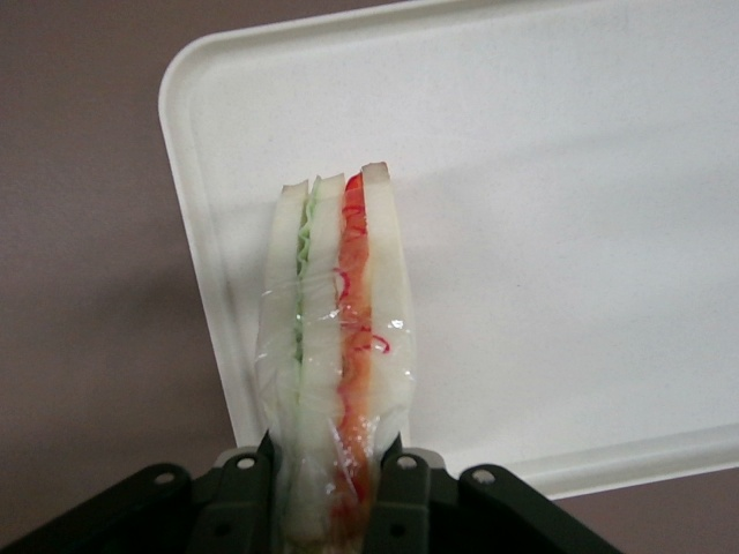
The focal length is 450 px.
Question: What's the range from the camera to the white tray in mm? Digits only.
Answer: 234

